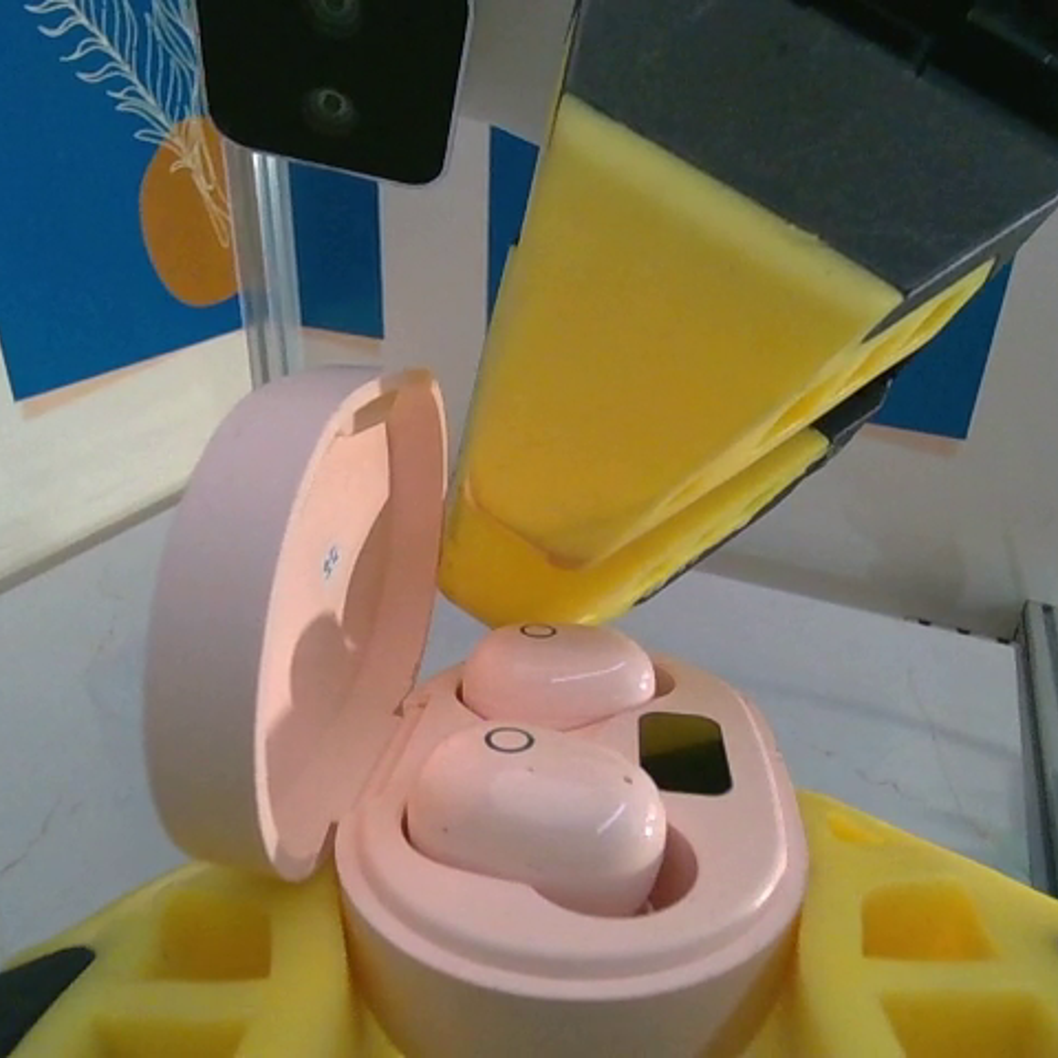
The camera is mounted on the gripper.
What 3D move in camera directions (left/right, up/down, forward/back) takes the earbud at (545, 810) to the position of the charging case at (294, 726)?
2.2 centimetres to the left; 0.4 centimetres up; 0.8 centimetres forward.
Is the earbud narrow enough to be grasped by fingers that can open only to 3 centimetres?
Yes.
